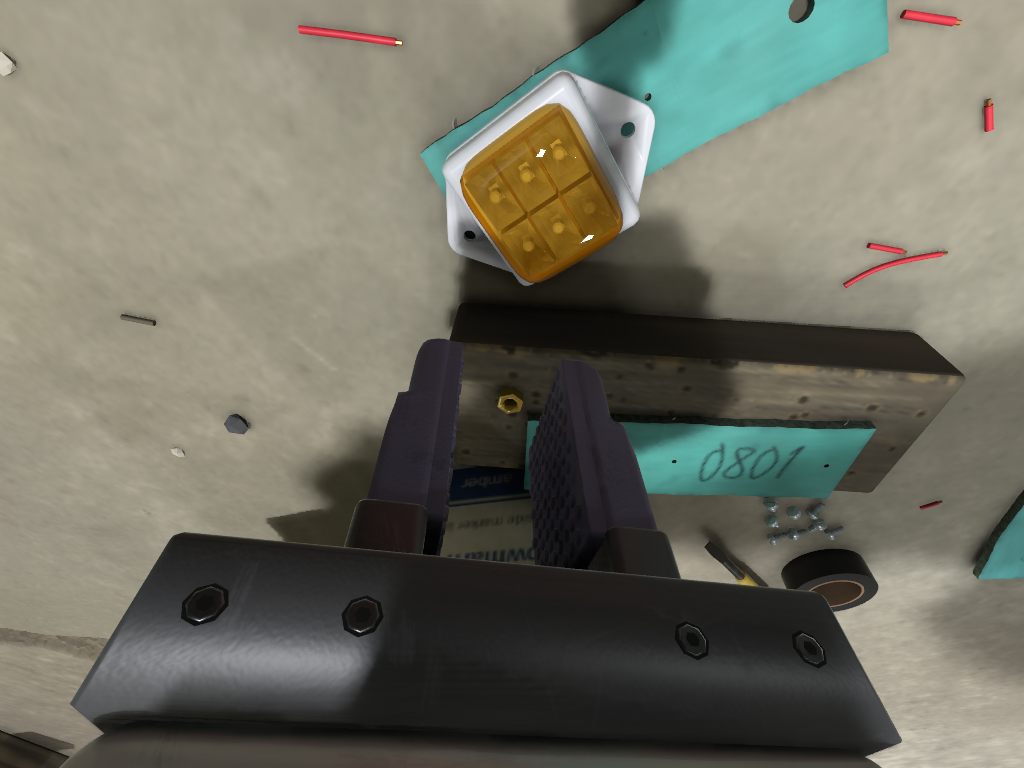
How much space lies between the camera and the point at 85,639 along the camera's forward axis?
0.501 meters

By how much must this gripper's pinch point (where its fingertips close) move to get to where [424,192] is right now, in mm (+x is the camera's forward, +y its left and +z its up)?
(53, 31, 81)

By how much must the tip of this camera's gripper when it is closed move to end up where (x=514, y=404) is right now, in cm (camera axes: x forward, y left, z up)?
(7.0, -0.5, -0.3)

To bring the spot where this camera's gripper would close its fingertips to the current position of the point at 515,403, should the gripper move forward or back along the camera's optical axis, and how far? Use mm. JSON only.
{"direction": "forward", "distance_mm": 70}

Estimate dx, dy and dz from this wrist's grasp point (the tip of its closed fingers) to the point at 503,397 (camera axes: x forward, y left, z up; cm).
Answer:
(6.5, 0.0, 0.0)

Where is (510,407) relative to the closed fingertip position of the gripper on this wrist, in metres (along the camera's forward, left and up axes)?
(0.070, -0.003, -0.005)

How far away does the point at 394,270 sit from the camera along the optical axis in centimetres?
20.6

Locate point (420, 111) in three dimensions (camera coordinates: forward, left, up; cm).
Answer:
(16.6, 3.3, 9.7)

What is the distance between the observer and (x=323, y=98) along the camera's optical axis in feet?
0.543

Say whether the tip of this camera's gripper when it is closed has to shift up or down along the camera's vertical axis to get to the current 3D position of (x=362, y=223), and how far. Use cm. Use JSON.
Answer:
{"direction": "up", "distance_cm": 7.2}

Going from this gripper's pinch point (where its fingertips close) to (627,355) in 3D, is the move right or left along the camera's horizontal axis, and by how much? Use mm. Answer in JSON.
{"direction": "right", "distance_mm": 50}

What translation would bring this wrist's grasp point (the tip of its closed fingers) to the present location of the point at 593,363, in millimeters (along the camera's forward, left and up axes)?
(58, -36, 14)

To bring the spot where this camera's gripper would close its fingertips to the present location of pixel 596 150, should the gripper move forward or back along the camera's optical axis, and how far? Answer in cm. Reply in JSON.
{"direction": "forward", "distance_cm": 2.2}

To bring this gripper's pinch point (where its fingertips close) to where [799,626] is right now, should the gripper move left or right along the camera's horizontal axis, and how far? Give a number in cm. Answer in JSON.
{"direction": "right", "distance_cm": 4.5}

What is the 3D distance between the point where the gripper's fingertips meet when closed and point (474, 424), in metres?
0.084

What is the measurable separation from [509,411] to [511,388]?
0.034 feet

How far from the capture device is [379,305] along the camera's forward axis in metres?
0.217

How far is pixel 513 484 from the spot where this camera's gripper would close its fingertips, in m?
0.145
